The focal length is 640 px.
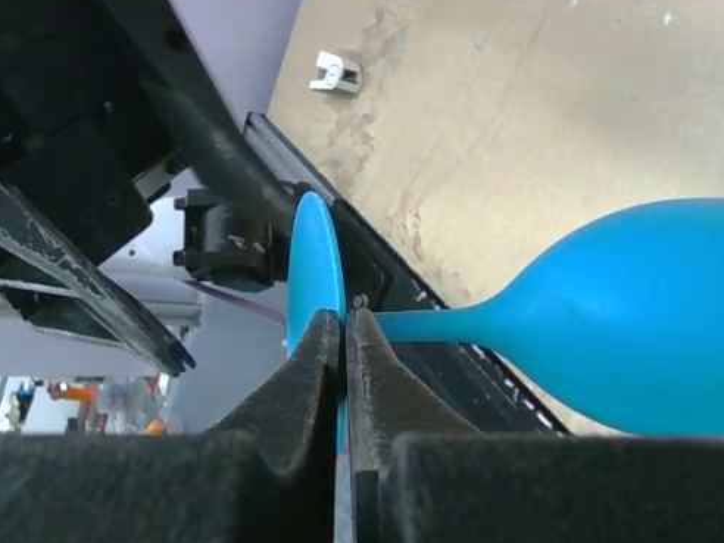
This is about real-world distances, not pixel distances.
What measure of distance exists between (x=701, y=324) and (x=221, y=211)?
0.41 metres

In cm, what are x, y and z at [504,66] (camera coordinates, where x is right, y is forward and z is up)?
(10.2, 45.7, 14.7)

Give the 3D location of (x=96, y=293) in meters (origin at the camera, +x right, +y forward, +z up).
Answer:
(-0.075, 0.178, -0.006)

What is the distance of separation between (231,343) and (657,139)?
0.58 meters

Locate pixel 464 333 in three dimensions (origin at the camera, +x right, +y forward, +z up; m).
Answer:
(0.028, 0.180, -0.017)

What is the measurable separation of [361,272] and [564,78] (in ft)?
0.80

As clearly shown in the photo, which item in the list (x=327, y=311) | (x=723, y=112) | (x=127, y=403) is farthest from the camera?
(x=127, y=403)

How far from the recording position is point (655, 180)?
0.35 meters

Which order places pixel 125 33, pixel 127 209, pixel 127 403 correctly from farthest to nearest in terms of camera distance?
1. pixel 127 403
2. pixel 127 209
3. pixel 125 33

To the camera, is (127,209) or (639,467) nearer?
(639,467)

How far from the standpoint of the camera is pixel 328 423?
83 mm

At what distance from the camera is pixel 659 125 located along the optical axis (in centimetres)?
35.2

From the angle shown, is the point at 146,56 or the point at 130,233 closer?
the point at 146,56

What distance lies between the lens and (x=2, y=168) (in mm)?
205

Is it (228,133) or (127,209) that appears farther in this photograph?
(127,209)

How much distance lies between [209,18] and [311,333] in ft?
2.29

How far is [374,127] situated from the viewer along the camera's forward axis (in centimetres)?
58.9

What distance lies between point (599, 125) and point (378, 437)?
357mm

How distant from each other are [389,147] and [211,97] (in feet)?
1.23

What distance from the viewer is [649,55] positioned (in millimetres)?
360

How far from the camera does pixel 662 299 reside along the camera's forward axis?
0.17 meters

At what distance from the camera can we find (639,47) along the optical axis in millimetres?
366

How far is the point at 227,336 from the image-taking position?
2.690 ft
